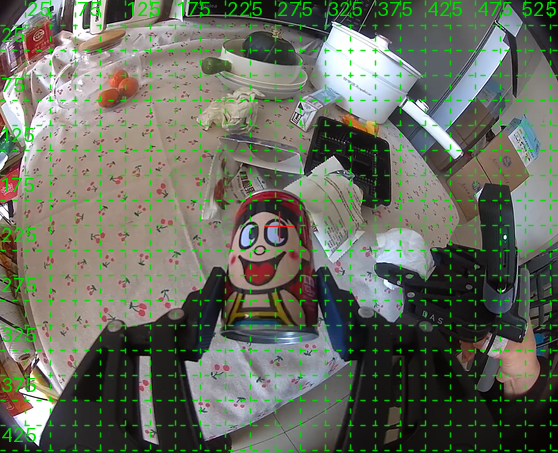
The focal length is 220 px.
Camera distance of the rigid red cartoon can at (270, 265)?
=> Approximately 9.6 centimeters
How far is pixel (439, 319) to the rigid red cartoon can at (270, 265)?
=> Approximately 13.7 centimeters
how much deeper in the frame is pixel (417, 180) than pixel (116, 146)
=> Approximately 14.3 centimeters
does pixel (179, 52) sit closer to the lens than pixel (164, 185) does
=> No
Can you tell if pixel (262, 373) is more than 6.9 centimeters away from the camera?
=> Yes
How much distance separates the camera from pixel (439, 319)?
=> Approximately 10.8 centimeters
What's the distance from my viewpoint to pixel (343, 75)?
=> Approximately 33.2 centimeters
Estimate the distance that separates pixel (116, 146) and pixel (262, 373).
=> Approximately 31.5 centimeters
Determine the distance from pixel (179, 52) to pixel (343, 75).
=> Approximately 34.6 centimeters
